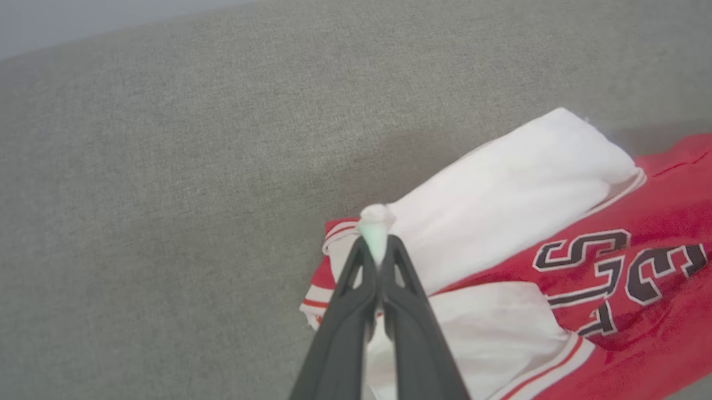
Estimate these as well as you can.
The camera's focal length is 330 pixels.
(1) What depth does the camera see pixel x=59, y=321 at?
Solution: 22.4 centimetres
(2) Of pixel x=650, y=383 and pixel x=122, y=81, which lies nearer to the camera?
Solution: pixel x=650, y=383
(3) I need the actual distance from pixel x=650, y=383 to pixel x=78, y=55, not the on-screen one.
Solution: 51.1 centimetres
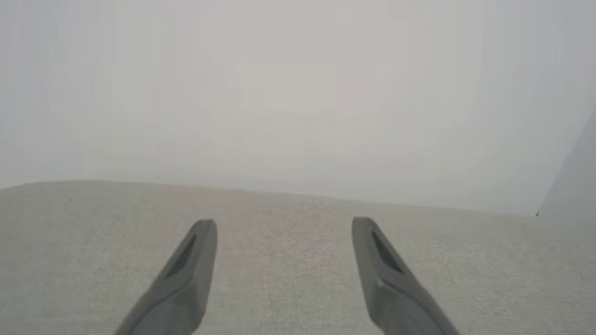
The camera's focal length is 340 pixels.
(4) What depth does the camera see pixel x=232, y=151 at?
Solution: 60.7 centimetres
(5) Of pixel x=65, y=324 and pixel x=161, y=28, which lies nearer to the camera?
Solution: pixel x=65, y=324
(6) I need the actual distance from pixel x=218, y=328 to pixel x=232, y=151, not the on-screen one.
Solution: 40.0 centimetres
